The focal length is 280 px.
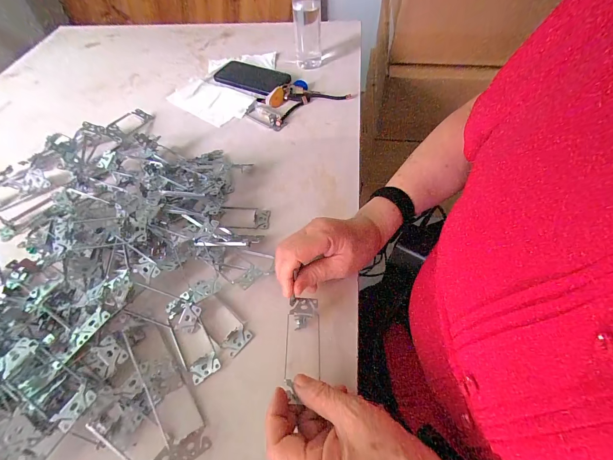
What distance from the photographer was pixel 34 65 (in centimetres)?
69.2

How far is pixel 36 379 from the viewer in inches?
10.90

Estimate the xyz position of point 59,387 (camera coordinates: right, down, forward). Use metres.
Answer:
(-0.247, 0.158, 0.279)

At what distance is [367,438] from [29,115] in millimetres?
833

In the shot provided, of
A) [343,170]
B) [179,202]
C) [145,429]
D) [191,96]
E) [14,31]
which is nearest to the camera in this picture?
[145,429]

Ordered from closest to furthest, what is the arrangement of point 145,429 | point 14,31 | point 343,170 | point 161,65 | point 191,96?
point 145,429
point 343,170
point 191,96
point 161,65
point 14,31

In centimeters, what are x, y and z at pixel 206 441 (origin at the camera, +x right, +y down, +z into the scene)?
(-9.8, 20.8, 27.3)

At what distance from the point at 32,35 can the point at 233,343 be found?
1799 millimetres

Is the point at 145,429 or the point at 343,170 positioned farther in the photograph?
the point at 343,170

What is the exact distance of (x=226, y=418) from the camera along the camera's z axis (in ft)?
0.936

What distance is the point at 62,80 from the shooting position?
65.4 cm

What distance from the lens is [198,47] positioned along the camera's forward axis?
2.286 ft

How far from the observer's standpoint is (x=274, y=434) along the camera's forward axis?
0.228m

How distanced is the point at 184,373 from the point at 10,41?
5.988 feet

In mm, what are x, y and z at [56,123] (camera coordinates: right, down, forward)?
(-521, -223, 579)

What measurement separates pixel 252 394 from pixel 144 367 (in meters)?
0.117

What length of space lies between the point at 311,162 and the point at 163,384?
369 millimetres

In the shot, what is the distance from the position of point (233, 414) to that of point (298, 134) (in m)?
0.430

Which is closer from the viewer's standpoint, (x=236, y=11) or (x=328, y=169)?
(x=328, y=169)

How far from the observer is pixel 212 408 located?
0.290 m

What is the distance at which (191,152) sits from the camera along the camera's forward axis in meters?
0.502

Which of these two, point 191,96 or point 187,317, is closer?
point 187,317

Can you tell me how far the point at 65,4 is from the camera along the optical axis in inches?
46.94
